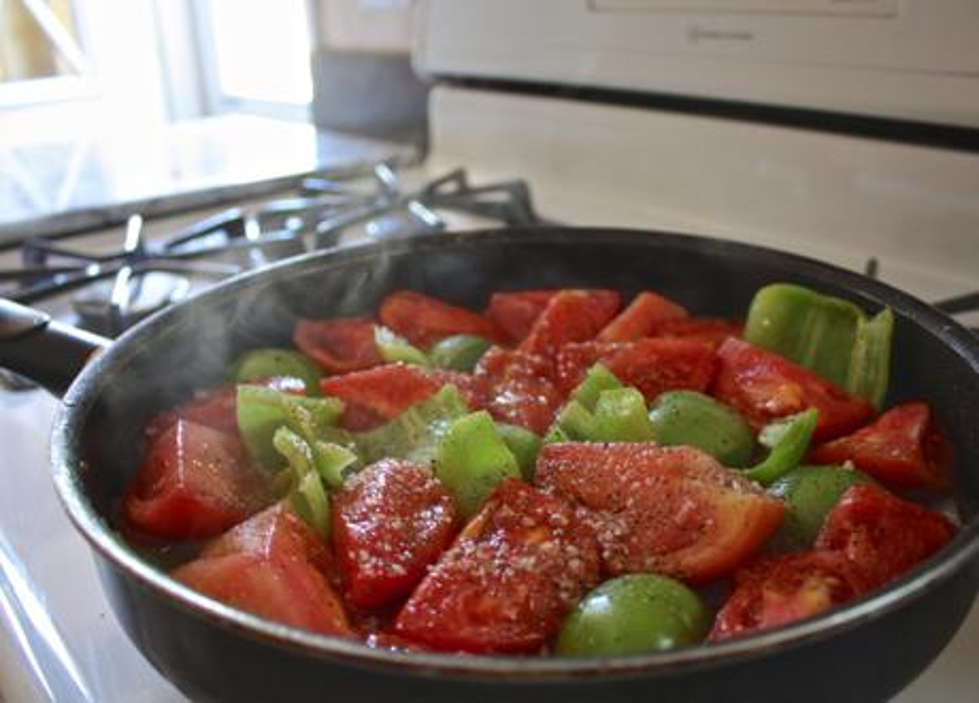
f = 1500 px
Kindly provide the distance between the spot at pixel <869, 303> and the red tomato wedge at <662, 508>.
about 12.4 centimeters
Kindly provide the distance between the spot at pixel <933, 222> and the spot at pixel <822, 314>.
about 9.9 centimeters
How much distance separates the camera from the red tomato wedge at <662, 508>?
about 39.7 centimeters
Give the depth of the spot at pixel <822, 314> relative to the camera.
about 48.7 centimeters
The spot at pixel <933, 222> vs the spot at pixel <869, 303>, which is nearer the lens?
the spot at pixel <869, 303>
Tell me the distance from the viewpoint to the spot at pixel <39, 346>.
about 43.3 centimeters
